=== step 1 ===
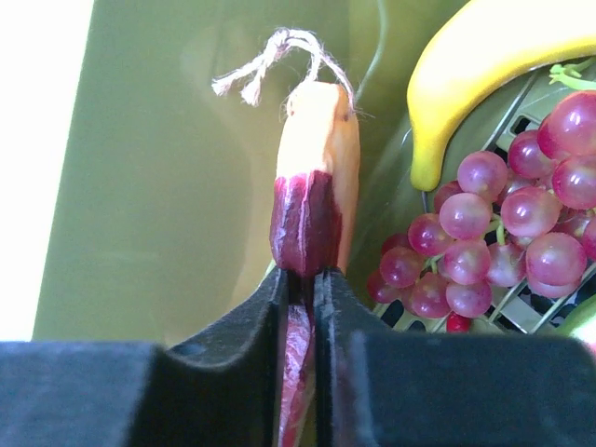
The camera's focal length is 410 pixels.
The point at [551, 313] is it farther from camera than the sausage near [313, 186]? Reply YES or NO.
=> YES
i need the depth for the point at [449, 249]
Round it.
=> 0.15 m
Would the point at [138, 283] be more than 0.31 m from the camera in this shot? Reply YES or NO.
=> NO
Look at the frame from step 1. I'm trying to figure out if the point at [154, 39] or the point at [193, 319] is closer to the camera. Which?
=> the point at [154, 39]
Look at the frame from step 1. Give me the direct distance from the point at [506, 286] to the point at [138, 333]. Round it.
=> 0.17 m
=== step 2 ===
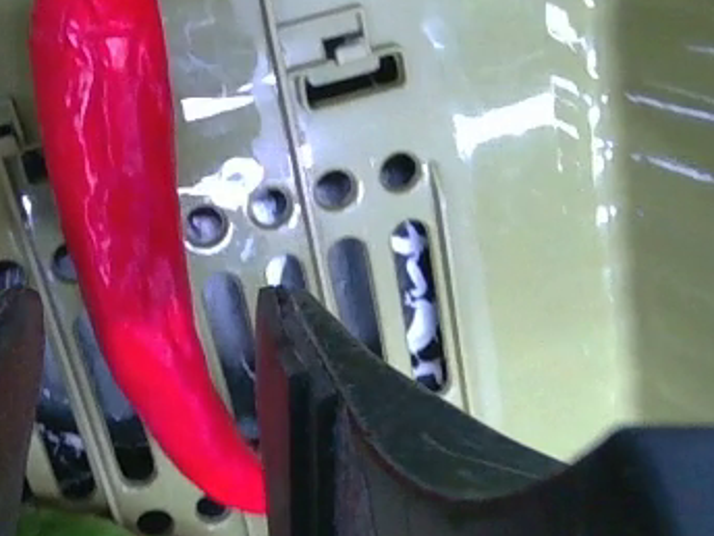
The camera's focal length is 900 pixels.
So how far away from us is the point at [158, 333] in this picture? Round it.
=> 0.18 m
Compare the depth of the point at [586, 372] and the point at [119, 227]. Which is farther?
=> the point at [586, 372]
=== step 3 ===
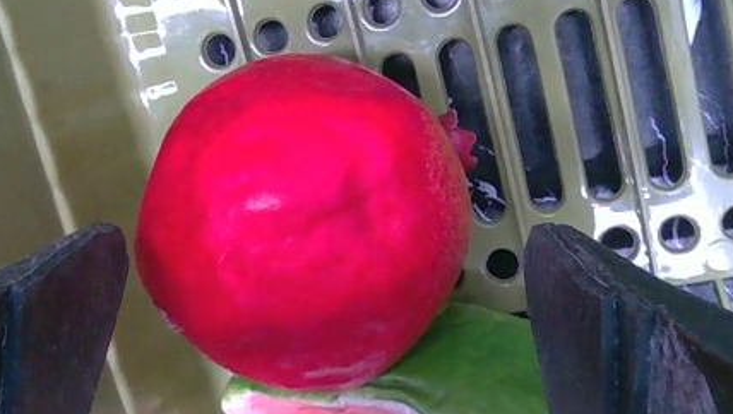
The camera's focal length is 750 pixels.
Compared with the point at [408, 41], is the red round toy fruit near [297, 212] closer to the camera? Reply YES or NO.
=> YES
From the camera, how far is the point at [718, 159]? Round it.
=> 0.19 m
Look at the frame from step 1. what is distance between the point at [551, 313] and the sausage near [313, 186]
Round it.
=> 0.11 m
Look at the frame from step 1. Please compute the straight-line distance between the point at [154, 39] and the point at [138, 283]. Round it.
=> 0.10 m
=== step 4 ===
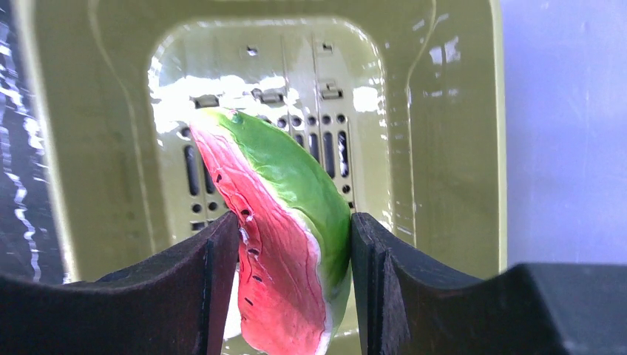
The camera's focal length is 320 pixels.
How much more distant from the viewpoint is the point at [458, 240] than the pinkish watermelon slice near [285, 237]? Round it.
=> 0.15 m
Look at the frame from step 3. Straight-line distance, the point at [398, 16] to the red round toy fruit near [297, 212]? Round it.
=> 0.08 m
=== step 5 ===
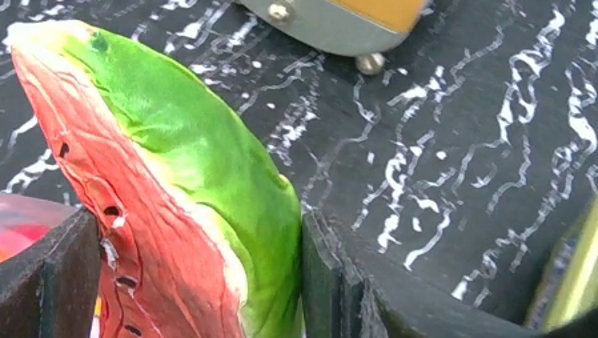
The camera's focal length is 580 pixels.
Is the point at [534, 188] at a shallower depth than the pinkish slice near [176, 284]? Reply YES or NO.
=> NO
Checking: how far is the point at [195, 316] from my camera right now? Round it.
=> 0.13 m
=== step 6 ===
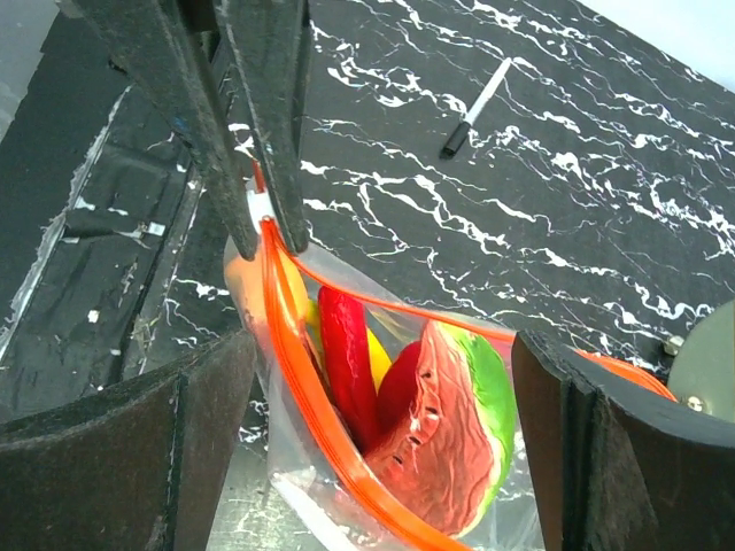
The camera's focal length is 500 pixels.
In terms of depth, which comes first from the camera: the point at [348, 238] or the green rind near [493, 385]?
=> the green rind near [493, 385]
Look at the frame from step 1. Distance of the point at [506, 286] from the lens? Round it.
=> 0.15 m
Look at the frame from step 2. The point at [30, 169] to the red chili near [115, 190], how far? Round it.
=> 0.03 m
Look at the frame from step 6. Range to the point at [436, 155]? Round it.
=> 0.49 m
